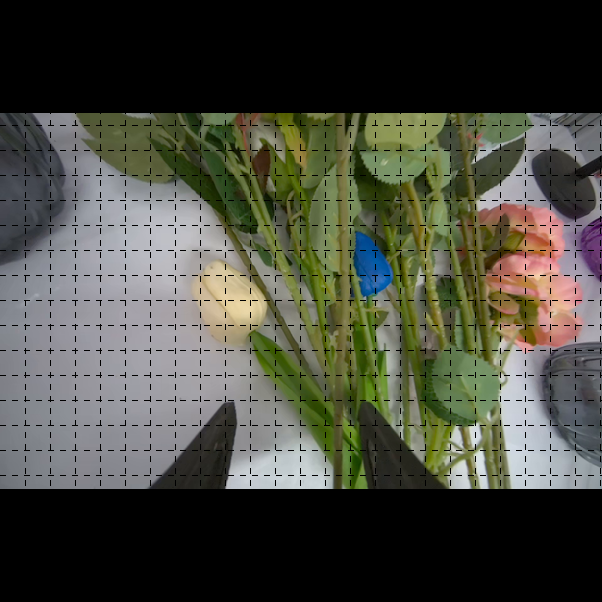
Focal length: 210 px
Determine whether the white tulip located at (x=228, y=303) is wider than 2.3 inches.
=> nope
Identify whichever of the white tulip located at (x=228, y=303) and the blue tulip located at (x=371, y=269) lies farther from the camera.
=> the blue tulip
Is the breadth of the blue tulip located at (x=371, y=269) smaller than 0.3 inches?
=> nope
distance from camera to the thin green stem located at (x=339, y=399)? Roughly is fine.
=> about 4 inches
